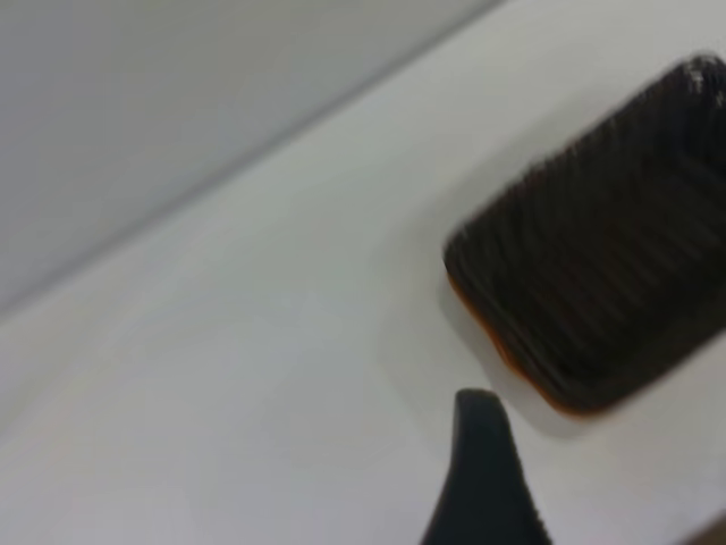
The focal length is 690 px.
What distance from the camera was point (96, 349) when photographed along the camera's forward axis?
2.430ft

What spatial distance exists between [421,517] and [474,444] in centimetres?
56.1

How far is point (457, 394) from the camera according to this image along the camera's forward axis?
2.185ft

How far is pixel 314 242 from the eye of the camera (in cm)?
75.0

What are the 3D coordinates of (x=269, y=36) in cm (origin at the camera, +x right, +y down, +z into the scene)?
(-10.2, -24.6, 70.6)

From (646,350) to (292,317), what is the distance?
34.2 cm

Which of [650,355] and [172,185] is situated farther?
[172,185]

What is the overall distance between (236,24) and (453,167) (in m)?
0.265

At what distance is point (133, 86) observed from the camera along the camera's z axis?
2.176ft

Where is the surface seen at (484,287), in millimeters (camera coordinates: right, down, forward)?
(98, 6, 596)

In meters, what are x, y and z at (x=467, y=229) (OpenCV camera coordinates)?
(0.088, -0.046, 0.627)

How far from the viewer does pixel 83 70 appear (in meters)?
0.622

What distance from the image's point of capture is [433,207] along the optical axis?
745 mm

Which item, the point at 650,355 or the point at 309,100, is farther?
the point at 309,100

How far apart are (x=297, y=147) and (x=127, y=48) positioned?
0.223m

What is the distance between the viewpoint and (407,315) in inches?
27.71

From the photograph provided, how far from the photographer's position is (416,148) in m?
0.775

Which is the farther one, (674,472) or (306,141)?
(306,141)

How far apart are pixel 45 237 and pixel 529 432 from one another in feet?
1.770

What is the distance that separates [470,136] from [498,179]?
6.3 cm

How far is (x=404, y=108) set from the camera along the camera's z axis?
0.797 m
